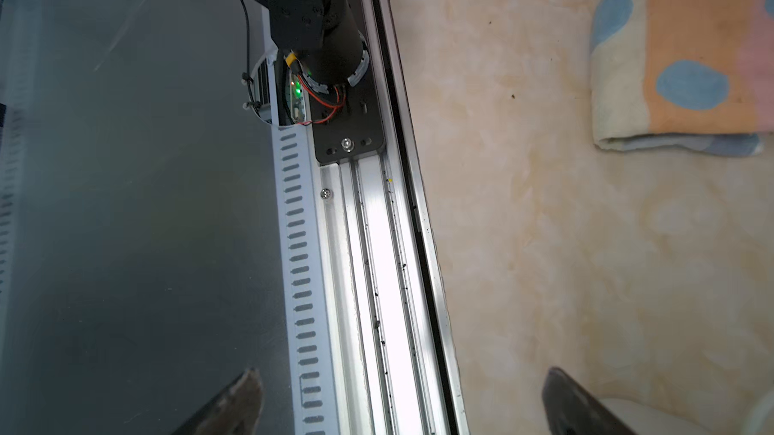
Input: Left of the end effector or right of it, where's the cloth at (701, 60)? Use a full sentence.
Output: Aligning the TCP with the cloth at (701, 60) requires a shift to the right.
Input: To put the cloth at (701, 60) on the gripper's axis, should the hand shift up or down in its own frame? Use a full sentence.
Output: For pointing at the cloth at (701, 60), the required vertical shift in the gripper's frame is up.
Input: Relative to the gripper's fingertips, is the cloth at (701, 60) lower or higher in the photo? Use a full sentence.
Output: The cloth at (701, 60) is higher in the photo.
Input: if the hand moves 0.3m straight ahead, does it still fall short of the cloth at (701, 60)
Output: no
